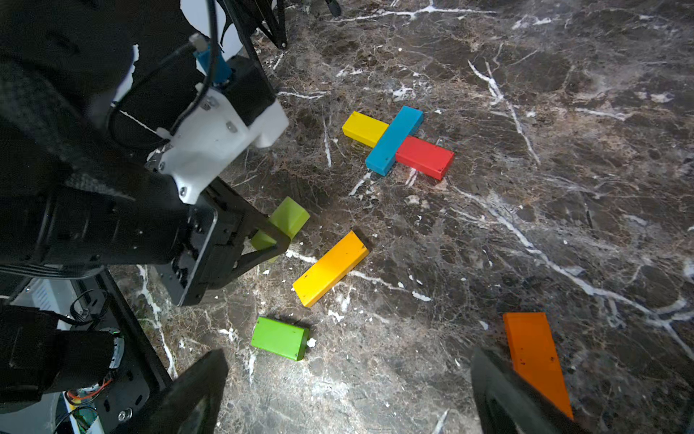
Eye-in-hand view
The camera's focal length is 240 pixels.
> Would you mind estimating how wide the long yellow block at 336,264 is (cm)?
3.1
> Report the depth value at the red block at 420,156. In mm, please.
287
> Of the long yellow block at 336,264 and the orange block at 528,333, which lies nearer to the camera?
orange block
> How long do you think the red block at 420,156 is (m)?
0.062
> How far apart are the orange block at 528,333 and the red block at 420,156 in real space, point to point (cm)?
19.1
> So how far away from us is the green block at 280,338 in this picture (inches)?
10.2
